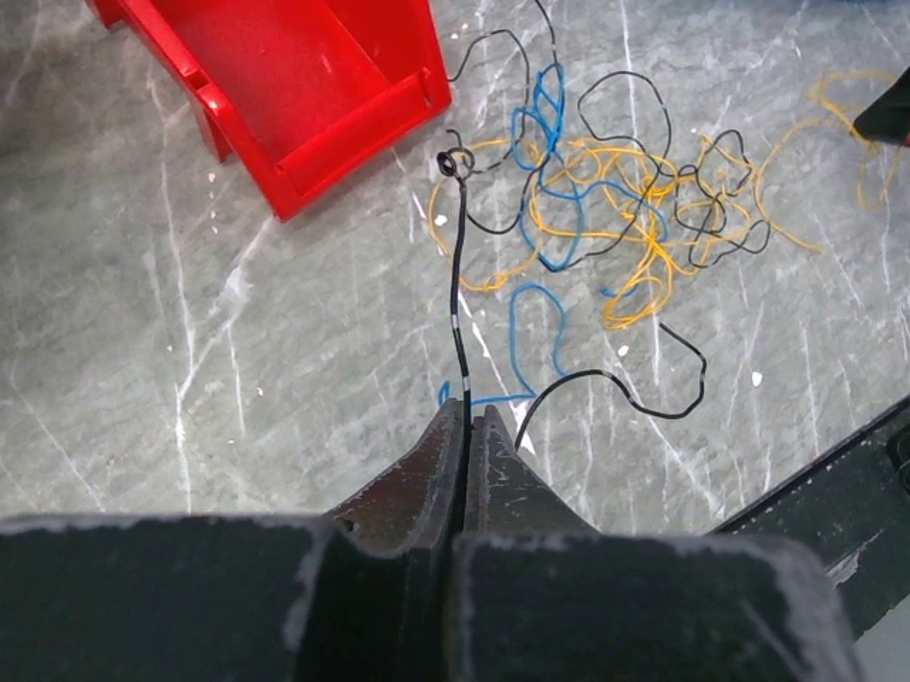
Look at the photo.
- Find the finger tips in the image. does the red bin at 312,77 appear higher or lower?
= higher
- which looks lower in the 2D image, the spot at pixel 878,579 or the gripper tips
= the spot at pixel 878,579
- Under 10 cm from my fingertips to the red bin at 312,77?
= nope
